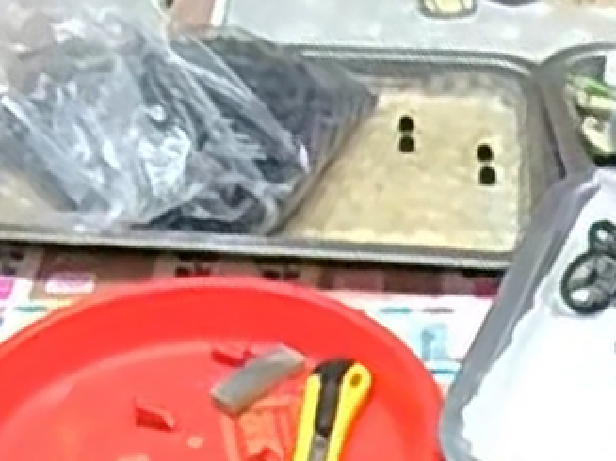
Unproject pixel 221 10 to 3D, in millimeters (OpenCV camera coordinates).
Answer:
(-56, -144, 937)

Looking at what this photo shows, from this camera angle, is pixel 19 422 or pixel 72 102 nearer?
pixel 19 422

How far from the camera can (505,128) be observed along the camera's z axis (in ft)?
2.601

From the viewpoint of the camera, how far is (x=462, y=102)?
81.8 cm

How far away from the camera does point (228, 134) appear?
2.274 ft

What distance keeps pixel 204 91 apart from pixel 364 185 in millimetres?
107

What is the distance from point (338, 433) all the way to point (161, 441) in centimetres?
7.3

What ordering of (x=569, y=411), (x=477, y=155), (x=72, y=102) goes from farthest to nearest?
1. (x=477, y=155)
2. (x=72, y=102)
3. (x=569, y=411)

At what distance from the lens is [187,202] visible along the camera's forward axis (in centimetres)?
68.2

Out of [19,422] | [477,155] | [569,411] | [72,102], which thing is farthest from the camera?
[477,155]

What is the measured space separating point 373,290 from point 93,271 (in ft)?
0.458

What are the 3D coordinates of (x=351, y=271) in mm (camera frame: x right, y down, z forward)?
(21, 20, 695)

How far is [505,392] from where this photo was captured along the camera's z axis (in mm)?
510

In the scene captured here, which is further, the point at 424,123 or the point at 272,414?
the point at 424,123

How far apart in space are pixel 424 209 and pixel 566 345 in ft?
0.680

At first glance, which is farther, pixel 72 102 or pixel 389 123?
pixel 389 123

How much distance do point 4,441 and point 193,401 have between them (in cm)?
7.8

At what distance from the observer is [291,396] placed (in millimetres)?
608

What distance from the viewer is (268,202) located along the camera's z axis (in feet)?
2.285

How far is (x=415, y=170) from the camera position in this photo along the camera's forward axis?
765mm

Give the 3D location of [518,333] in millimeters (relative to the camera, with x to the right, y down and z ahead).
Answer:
(78, 38, 537)

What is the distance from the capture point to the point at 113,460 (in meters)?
0.584

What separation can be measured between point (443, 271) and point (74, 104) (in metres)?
0.194
